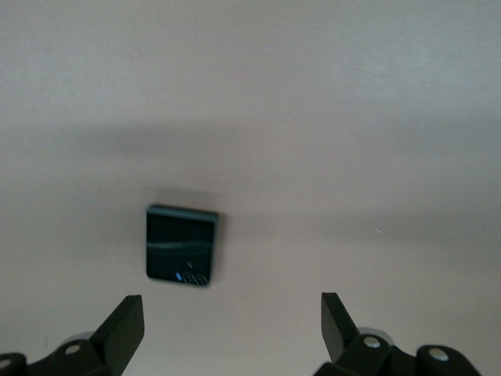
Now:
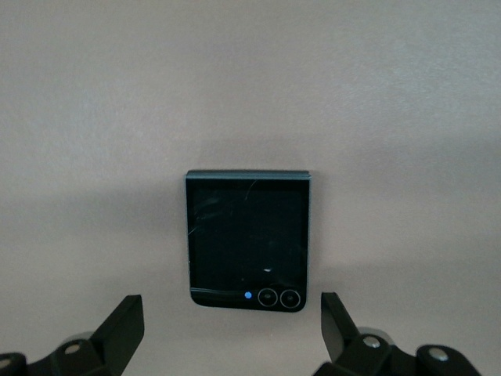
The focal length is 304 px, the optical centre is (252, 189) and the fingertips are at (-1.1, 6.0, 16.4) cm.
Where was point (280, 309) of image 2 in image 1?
[194, 283]
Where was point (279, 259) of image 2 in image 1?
[196, 259]
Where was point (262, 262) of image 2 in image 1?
[187, 259]
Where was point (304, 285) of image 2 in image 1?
[208, 272]
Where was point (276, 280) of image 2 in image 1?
[193, 269]
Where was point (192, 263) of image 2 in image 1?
[148, 258]
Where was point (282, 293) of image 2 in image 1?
[196, 275]
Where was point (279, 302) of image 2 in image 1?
[193, 280]
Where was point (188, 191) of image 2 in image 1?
[147, 219]
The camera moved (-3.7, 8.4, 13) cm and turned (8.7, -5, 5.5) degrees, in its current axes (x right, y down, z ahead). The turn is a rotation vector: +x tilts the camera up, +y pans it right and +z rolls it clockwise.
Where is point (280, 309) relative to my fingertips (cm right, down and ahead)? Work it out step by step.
In image 1: (194, 283)
Lens distortion: small
Corrected for the turn = (194, 283) rotated by (-8.7, 5, -5.5) degrees = (230, 339)
Parallax in x = 230 - 280 = -50 px
Pixels from centre = 230 - 252 = -22 px
Depth = (focal length × move right - pixels from centre × move ahead) / parallax = (304 × (-3.7) - (-22) × 13) / (-50) = (-1124.8 - (-286)) / (-50) = -838.8 / (-50) = 16.8 cm
Right of the camera = (x - centre x) × depth / focal length = (280 - 252) × 16.8 / 304 = 1.5 cm
Down from the camera = (y - centre y) × depth / focal length = (309 - 189) × 16.8 / 304 = 6.6 cm
Offset = (right, down, depth) - fingertips = (1.5, 6.6, 16.8) - (-1.1, 6.0, 16.4) = (2.6, 0.6, 0.4) cm
Is that point where the fingertips would close? maybe
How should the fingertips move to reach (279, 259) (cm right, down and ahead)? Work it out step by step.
In image 1: (196, 259)
Lens distortion: small
Corrected for the turn = (196, 259) rotated by (-8.7, 5, -5.5) degrees = (230, 313)
Parallax in y = 313 - 259 = 54 px
Pixels from centre = 313 - 189 = 124 px
Depth = (focal length × move down - pixels from centre × move ahead) / parallax = (304 × 8.4 - 124 × 13) / 54 = (2553.6 - 1612) / 54 = 941.6 / 54 = 17.4 cm
Right of the camera = (x - centre x) × depth / focal length = (279 - 252) × 17.4 / 304 = 1.5 cm
Down from the camera = (y - centre y) × depth / focal length = (259 - 189) × 17.4 / 304 = 4.0 cm
Offset = (right, down, depth) - fingertips = (1.5, 4.0, 17.4) - (-1.1, 6.0, 16.4) = (2.6, -2.0, 1.0) cm
Is that point where the fingertips would close? maybe
